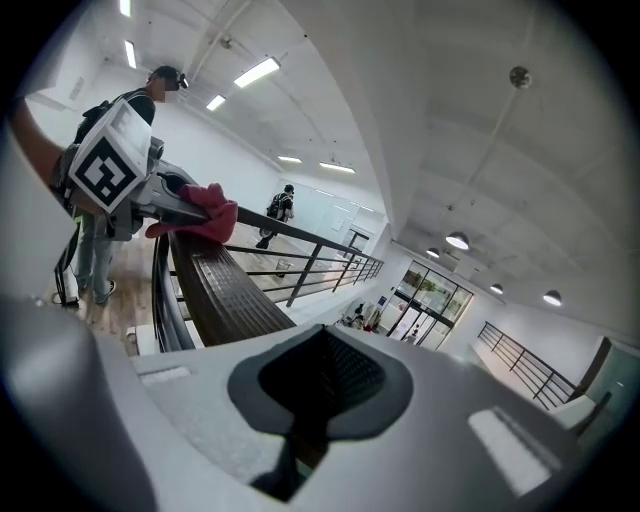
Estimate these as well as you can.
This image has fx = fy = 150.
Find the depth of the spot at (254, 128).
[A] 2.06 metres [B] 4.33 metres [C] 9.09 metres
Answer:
B
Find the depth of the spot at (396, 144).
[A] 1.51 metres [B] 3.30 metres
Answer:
A
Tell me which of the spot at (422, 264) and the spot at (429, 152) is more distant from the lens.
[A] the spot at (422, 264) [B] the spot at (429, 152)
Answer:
A
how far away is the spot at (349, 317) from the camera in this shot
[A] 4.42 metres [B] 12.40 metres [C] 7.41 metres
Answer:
C
